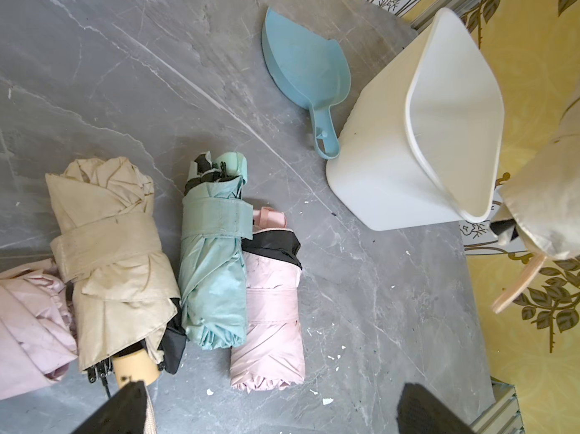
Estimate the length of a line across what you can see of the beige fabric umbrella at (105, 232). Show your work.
True size ≈ 12.3 cm
Edge pixels: (89, 159), (132, 344)
Size in pixels = √((132 - 89)² + (344 - 159)²) = 190 px
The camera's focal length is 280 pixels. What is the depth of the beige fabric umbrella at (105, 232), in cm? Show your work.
Distance = focal length · true size / size in pixels = 280 · 12.3 / 190 = 18.1 cm
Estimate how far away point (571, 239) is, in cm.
17.2
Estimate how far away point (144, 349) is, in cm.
18.9
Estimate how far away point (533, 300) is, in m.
0.52
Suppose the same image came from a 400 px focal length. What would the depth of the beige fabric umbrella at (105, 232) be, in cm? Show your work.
Distance = focal length · true size / size in pixels = 400 · 12.3 / 190 = 25.9 cm
